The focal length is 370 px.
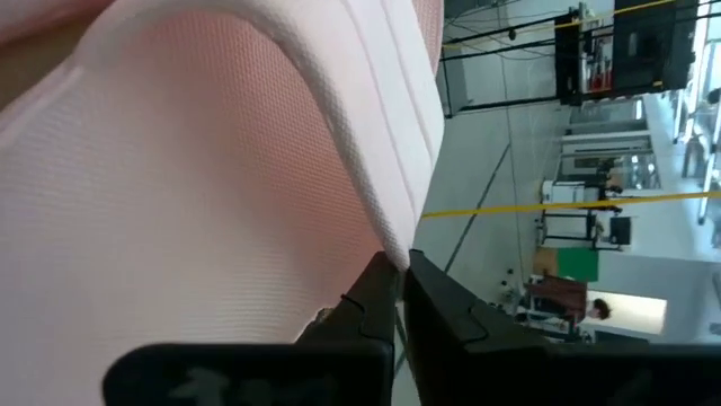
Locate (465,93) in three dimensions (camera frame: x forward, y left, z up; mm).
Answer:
(2848, -808, 878)

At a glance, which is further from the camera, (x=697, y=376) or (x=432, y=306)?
(x=432, y=306)

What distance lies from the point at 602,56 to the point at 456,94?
37.16 inches

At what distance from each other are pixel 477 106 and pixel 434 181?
2.538ft

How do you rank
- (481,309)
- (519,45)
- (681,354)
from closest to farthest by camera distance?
(681,354) → (481,309) → (519,45)

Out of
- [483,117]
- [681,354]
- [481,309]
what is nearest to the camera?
[681,354]

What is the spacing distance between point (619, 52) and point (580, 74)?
8.24 inches

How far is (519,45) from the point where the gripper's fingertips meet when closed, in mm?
2807

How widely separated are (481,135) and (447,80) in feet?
3.164

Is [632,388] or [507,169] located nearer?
[632,388]

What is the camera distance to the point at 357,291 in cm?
7.8

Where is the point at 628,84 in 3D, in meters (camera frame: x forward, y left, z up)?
(2.024, -1.494, 0.681)

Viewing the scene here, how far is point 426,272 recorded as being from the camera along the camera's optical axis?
0.290 feet

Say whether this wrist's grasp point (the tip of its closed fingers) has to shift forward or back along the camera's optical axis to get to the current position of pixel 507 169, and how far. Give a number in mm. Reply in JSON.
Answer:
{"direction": "forward", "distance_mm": 4036}

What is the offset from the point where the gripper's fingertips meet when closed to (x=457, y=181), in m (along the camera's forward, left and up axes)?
(2.869, -0.767, 0.214)

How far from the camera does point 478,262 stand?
3.387 metres

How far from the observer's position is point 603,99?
2.114 m

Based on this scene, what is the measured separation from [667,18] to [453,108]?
1251 millimetres

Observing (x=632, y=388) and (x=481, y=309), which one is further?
(x=481, y=309)

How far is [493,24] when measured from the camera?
2493 millimetres

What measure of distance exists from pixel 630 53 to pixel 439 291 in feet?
8.399

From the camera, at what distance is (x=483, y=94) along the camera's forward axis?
313.2cm

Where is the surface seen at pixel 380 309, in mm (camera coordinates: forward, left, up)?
(69, -3, -20)

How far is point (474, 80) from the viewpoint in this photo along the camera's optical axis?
2975mm

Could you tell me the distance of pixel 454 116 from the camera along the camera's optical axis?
2.721m

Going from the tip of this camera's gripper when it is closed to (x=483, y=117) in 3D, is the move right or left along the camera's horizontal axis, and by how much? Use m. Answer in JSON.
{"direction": "right", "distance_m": 1.137}

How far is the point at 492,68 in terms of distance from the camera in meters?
3.257
